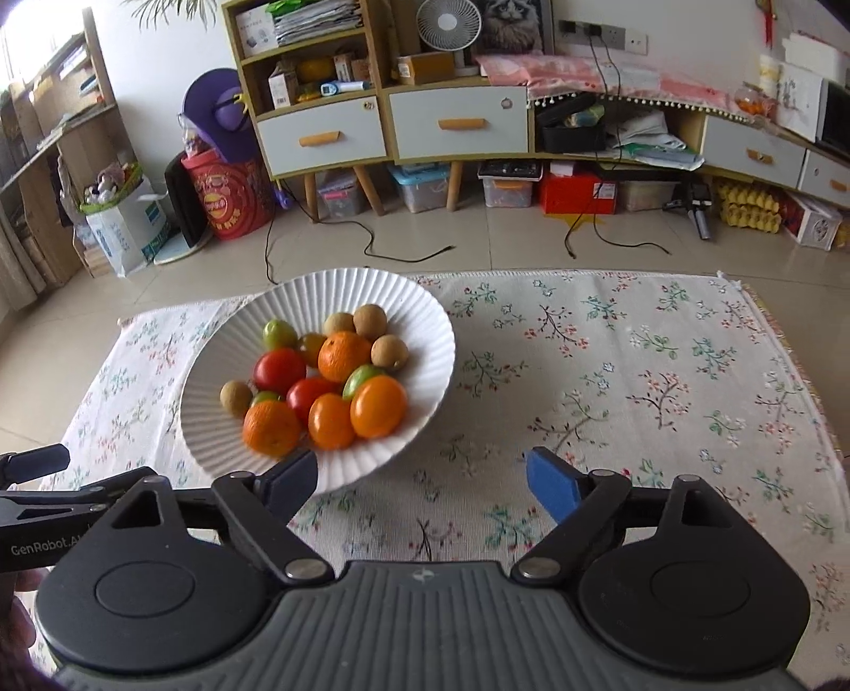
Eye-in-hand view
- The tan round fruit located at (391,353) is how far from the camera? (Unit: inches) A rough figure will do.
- Maybe 10 inches.
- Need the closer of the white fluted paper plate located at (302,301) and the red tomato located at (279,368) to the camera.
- The closer one is the red tomato.
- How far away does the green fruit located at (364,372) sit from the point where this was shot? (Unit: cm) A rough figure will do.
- 24 centimeters from the camera.
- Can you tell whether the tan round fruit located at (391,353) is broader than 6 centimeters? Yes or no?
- no
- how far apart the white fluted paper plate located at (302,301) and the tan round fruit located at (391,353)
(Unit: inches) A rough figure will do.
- The distance is about 5 inches.
